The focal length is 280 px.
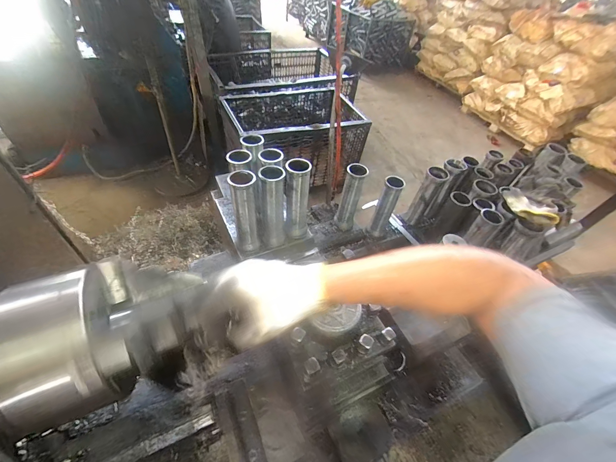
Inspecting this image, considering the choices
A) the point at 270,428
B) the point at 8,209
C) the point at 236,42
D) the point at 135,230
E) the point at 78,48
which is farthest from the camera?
the point at 236,42

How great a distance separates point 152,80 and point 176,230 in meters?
0.944

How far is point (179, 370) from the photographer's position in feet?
1.797

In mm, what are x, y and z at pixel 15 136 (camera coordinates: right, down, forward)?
(-1868, -604, 1810)

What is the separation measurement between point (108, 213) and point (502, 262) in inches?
87.23

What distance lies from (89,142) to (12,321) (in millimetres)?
2086

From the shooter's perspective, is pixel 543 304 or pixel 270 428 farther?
pixel 270 428

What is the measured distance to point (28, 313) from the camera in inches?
13.42

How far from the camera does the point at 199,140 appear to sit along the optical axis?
2.159 meters

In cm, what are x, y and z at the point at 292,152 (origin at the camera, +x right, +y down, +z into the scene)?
(-9.2, -48.3, 174.8)

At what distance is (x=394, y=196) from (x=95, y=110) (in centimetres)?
208.0

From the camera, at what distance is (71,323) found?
0.347 metres

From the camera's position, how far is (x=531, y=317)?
26.4cm

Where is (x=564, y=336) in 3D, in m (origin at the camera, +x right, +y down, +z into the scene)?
(0.218, 0.090, 0.241)

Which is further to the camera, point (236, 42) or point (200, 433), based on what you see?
point (236, 42)

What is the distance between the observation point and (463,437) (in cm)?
124.0

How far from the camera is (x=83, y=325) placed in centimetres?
35.4

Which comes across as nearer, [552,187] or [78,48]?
[552,187]

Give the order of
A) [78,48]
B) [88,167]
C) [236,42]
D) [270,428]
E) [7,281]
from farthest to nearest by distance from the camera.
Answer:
[236,42], [88,167], [78,48], [7,281], [270,428]

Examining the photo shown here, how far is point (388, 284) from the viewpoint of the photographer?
1.015 ft

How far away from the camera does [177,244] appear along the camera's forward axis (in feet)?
4.080

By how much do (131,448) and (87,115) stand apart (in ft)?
6.889

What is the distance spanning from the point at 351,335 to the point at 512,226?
0.495 meters
